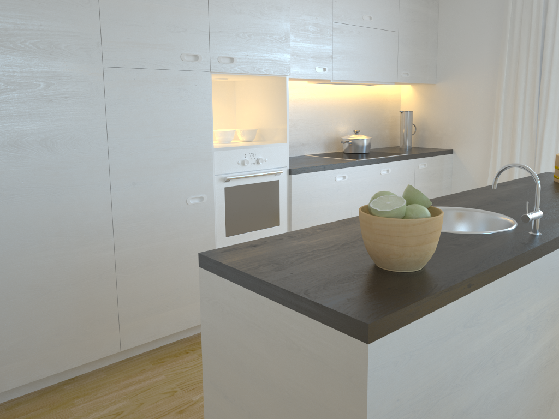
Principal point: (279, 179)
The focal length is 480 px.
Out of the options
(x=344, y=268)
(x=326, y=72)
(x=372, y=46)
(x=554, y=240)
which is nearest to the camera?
(x=344, y=268)

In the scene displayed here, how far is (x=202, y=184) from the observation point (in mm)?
2731

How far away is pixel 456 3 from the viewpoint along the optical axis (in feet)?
14.0

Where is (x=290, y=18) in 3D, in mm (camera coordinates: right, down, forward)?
(76, -1090, 3286)

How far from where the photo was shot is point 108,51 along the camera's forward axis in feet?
7.59

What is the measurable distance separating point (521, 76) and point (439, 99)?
31.1 inches

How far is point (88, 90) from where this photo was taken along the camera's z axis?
227 centimetres

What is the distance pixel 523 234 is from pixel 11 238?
2033 mm

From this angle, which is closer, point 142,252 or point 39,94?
point 39,94

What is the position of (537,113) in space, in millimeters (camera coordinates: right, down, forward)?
(2020, -516, 3784)

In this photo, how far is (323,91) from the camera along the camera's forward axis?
162 inches

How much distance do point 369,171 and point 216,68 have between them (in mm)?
1534

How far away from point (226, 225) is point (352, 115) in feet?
6.48

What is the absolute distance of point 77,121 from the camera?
2.25m

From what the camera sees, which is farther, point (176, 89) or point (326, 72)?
point (326, 72)

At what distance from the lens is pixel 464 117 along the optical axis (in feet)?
14.2

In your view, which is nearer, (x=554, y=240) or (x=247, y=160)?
(x=554, y=240)

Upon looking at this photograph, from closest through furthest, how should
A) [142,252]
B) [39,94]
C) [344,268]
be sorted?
[344,268], [39,94], [142,252]

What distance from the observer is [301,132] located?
3.99 metres

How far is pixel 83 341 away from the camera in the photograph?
7.81ft

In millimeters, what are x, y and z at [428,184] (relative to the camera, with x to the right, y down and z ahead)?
(1305, 50, 4237)

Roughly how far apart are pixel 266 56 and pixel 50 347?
1.95 m

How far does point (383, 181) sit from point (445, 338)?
110 inches
